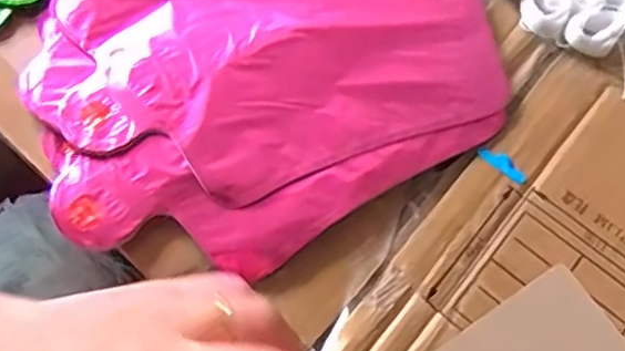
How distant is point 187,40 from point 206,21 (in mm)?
15

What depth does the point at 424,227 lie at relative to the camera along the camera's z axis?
1.059 ft

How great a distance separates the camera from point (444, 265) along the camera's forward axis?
31.7 cm

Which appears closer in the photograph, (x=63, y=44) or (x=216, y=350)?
(x=216, y=350)

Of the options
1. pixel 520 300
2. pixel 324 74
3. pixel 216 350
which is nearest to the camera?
pixel 216 350

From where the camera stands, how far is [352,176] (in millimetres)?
322

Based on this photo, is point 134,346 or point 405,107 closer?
point 134,346

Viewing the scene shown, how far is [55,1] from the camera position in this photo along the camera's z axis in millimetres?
349

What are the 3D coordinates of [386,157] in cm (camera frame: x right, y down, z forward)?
(3.6, -0.9, 32.9)

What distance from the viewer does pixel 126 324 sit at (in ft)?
0.731

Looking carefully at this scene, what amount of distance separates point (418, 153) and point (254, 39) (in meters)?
0.104

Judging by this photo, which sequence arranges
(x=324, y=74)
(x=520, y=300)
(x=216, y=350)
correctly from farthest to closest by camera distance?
(x=324, y=74), (x=520, y=300), (x=216, y=350)

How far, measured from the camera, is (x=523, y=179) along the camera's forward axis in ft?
1.099

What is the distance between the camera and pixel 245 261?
30.6 centimetres

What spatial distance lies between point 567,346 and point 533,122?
11.2 cm

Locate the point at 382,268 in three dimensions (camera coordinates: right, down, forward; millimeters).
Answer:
(33, 44, 317)

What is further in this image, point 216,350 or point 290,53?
point 290,53

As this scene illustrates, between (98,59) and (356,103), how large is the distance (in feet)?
0.449

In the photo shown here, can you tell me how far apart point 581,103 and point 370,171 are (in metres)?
0.124

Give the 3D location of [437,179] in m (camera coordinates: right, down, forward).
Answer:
(0.063, 0.002, 0.334)

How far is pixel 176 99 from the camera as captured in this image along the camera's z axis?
32.5 cm

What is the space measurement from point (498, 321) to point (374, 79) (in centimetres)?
13.2

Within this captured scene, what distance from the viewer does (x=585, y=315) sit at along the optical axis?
30.9 cm
